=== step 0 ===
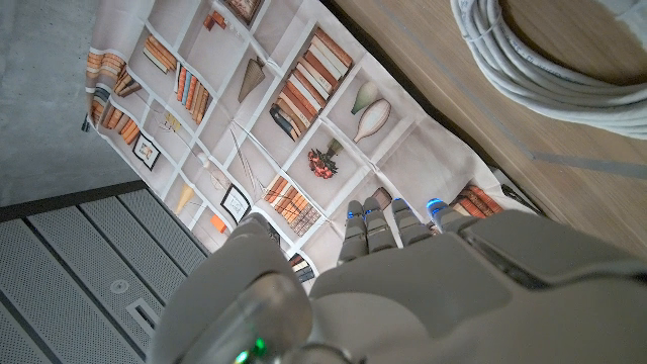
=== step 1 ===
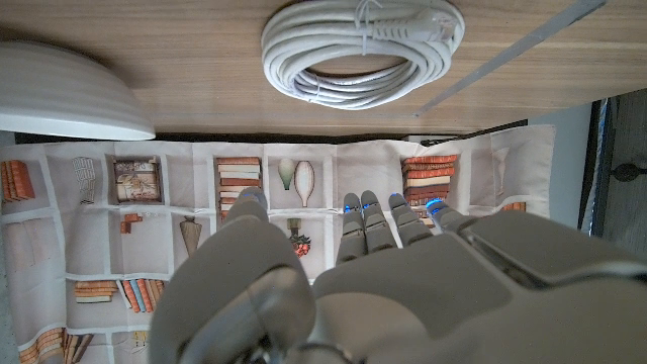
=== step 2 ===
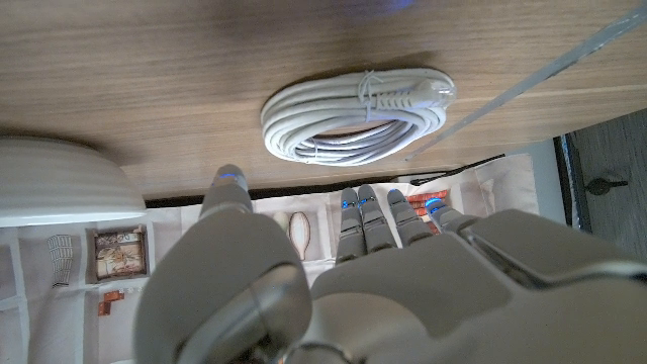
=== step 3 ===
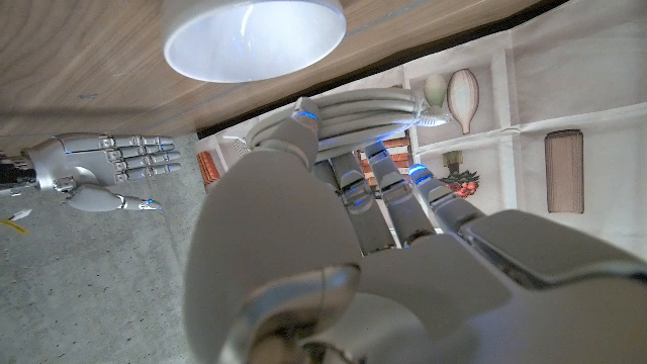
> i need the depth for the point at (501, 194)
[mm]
514 mm
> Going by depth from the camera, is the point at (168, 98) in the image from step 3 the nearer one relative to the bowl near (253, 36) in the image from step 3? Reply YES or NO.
NO
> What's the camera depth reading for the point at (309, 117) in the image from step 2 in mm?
143 mm
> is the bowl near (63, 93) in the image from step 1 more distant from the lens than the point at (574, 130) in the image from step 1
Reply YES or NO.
NO
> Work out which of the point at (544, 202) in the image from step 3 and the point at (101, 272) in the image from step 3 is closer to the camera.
the point at (544, 202) in the image from step 3
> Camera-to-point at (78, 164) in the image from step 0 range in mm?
1210 mm
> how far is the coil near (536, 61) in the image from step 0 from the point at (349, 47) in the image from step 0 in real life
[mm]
466 mm
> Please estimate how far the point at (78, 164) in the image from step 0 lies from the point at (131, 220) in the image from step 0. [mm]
387 mm
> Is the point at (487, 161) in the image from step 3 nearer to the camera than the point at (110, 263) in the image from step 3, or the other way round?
the point at (487, 161) in the image from step 3
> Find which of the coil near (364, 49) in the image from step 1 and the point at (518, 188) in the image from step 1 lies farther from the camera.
the point at (518, 188) in the image from step 1
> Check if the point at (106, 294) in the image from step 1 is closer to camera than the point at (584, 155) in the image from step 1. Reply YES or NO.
YES
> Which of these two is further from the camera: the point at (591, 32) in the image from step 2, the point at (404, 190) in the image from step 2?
the point at (404, 190) in the image from step 2
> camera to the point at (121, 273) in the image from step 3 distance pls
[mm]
731 mm
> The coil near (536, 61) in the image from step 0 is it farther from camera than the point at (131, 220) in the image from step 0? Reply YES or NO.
NO
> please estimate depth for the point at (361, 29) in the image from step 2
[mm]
107 mm
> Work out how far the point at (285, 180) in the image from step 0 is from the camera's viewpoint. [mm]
702 mm
